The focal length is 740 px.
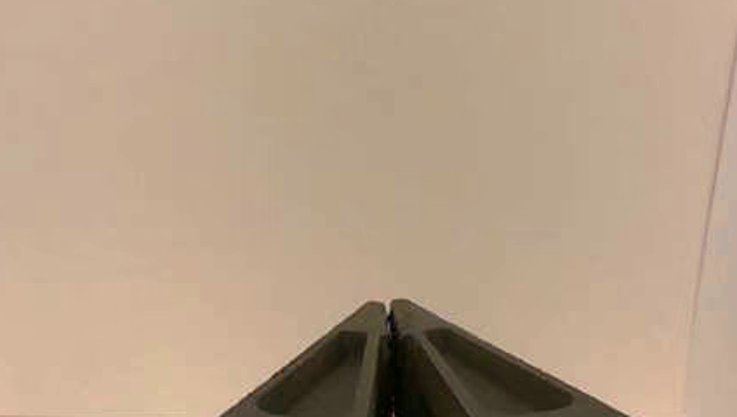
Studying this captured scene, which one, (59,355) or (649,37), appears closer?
(649,37)

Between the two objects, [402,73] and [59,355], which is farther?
[59,355]

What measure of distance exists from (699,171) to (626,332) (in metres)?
0.137

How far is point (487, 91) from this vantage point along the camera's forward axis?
51.6 cm

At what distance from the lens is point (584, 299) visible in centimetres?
57.4

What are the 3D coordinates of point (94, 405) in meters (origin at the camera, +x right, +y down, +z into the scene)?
(-0.225, 0.162, 0.603)

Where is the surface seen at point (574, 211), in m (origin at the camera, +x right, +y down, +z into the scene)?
(0.151, 0.002, 0.548)

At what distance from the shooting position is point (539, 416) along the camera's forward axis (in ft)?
0.289

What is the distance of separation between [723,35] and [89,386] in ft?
1.795

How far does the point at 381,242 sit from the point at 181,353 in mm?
185

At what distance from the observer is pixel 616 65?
0.514 metres

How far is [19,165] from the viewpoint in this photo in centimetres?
52.6

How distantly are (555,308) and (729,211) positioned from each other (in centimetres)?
14.3

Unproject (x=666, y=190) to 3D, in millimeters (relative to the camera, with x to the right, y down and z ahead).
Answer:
(218, -14, 546)

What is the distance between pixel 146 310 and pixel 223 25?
0.751 ft

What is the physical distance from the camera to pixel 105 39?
495mm

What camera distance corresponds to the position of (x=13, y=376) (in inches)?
23.27

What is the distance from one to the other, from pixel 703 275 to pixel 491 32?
0.824 ft

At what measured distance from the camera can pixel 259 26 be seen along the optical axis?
49.6cm

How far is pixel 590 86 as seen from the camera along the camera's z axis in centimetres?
51.8
